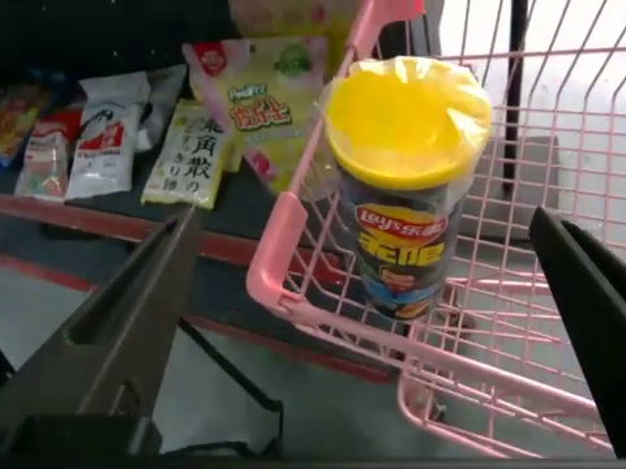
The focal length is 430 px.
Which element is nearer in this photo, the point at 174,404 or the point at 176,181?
the point at 176,181

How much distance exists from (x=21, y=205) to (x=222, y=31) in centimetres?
46.6

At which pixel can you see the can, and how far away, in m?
[408,183], 0.170 m

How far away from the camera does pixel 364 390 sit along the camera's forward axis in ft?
2.904

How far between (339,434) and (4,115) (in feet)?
2.999

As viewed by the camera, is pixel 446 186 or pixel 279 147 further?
pixel 279 147

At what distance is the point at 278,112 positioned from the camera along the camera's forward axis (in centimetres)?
45.9

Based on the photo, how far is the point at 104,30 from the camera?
2.454 feet

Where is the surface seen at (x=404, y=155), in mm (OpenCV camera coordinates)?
(37, -31, 171)

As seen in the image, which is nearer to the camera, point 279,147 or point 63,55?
point 279,147

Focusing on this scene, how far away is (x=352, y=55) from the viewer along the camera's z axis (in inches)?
13.88

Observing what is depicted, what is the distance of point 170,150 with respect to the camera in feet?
2.144

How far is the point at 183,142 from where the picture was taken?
2.130ft

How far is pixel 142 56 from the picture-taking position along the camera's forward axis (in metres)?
0.776

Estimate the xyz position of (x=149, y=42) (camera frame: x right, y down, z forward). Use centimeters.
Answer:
(-27.3, -32.2, 73.5)

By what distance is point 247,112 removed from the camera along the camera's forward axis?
18.77 inches

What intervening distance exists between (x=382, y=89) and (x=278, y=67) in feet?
0.927

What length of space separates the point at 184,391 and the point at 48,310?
1.765ft
